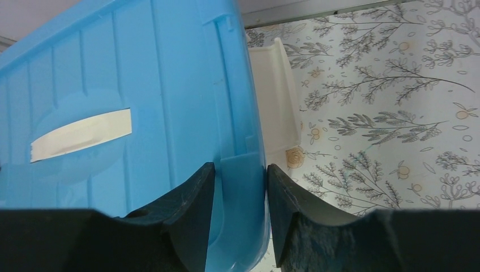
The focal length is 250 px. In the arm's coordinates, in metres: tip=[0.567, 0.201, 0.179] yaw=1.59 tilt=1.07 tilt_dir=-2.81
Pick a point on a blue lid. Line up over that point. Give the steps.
Blue lid: pixel (145, 56)
Going straight down, the gripper lands at: (241, 168)
Error right in the picture ≈ -0.076 m
Error up in the picture ≈ 0.085 m
Picture right, in the arm's axes = (cos(yaw), sin(yaw)) = (cos(1.59), sin(1.59)) = (-0.019, 1.000)
Picture up, in the arm's axes = (-sin(yaw), cos(yaw)) = (-1.000, -0.019)
Move = error right × picture right + error up × picture up = -0.076 × (-0.019, 1.000) + 0.085 × (-1.000, -0.019) = (-0.084, -0.078) m
New position = tip + move = (0.567, 0.201) + (-0.084, -0.078) = (0.483, 0.123) m
Distance to move = √((-0.084)² + (-0.078)²) = 0.115 m
Lined up before moving (within 0.02 m)? 0.115 ≥ 0.02, so no
